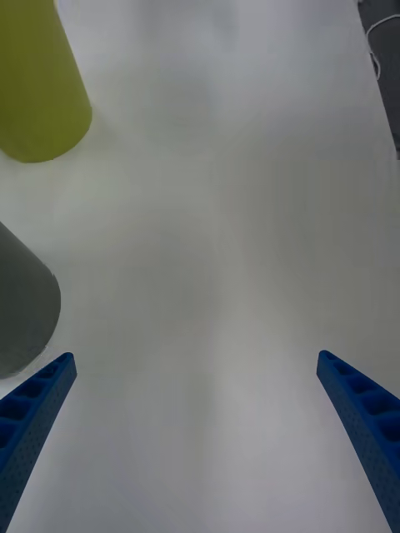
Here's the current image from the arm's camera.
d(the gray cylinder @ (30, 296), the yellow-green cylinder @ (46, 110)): 24.7 cm
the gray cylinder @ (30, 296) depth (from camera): 32.8 cm
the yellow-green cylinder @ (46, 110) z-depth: 41.5 cm
